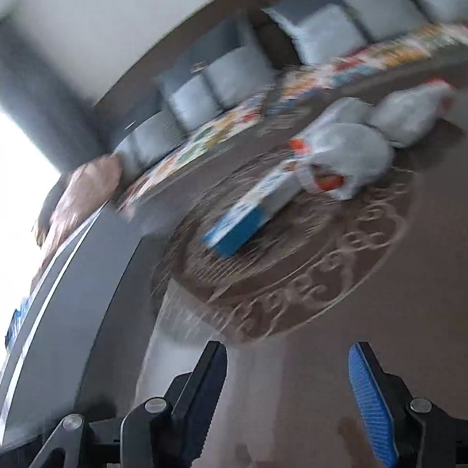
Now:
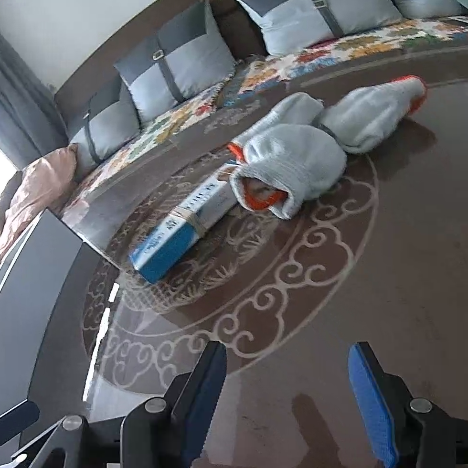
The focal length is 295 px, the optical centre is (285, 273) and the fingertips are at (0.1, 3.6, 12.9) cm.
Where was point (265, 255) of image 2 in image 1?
[328, 230]
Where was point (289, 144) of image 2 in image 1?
[348, 137]
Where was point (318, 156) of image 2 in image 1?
[371, 148]
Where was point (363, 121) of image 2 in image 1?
[404, 119]
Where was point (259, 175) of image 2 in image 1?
[326, 162]
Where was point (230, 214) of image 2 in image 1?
[295, 200]
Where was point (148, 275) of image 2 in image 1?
[223, 251]
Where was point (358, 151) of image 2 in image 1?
[401, 145]
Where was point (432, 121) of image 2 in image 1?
[463, 119]
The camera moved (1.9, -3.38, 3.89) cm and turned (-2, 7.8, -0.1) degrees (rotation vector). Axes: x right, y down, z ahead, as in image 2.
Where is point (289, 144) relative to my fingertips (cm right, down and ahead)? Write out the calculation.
Same point in image 1: (348, 137)
Lens distortion: too large to triangulate
Estimated depth ~ 20.0 cm
Right of the camera ~ 0.3 cm
Down from the camera ~ -9.4 cm
Offset = (right, down, depth) - fingertips = (0.3, -9.4, 20.0) - (0.1, 3.6, 12.9) = (0.2, -13.0, 7.1) cm
Between the fingers? no
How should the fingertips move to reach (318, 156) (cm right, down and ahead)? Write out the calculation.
Same point in image 1: (371, 148)
Lens distortion: too large to triangulate
Estimated depth ~ 20.5 cm
Right of the camera ~ 2.5 cm
Down from the camera ~ -8.7 cm
Offset = (right, down, depth) - fingertips = (2.5, -8.7, 20.5) - (0.1, 3.6, 12.9) = (2.4, -12.3, 7.6) cm
Between the fingers? no
